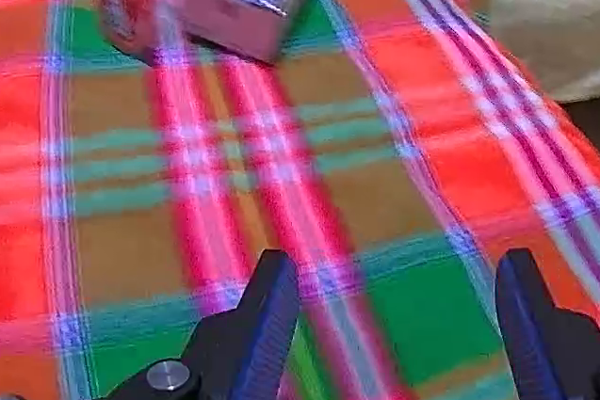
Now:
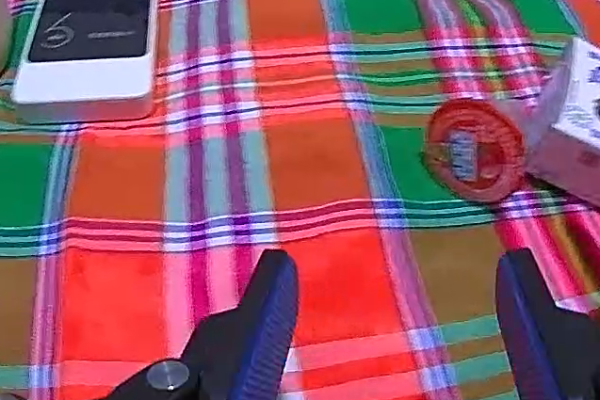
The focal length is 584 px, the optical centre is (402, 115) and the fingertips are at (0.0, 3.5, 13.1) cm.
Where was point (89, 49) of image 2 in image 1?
out of view
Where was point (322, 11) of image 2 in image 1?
out of view
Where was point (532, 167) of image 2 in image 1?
[187, 25]
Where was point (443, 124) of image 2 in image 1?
out of view
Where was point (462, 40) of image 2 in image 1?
out of view
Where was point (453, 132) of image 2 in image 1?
out of view
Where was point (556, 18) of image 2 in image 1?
out of view
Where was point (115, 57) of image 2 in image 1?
out of view
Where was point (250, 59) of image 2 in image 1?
out of view
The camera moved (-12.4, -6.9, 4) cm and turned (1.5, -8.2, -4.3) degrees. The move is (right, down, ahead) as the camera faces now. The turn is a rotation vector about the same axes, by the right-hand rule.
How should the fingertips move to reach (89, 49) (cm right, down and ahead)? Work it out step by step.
Same point in image 1: out of view, so can't triangulate
Estimated depth ≈ 24.9 cm
Right of the camera ≈ -14.9 cm
Down from the camera ≈ -3.2 cm
From the fingertips = (right, down, depth) - fingertips = (-14.9, -3.2, 24.9) - (0.0, 3.5, 13.1) = (-14.9, -6.7, 11.8) cm
Between the fingers? no
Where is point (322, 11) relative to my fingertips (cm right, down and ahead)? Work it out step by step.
Same point in image 1: out of view, so can't triangulate
Estimated depth ≈ 30.8 cm
Right of the camera = (x - centre x) × depth / focal length = (322 - 402) × 30.8 / 584 = -4.2 cm
Down from the camera = (y - centre y) × depth / focal length = (11 - 115) × 30.8 / 584 = -5.5 cm
From the fingertips = (right, down, depth) - fingertips = (-4.2, -5.5, 30.8) - (0.0, 3.5, 13.1) = (-4.2, -9.0, 17.7) cm
Between the fingers? no
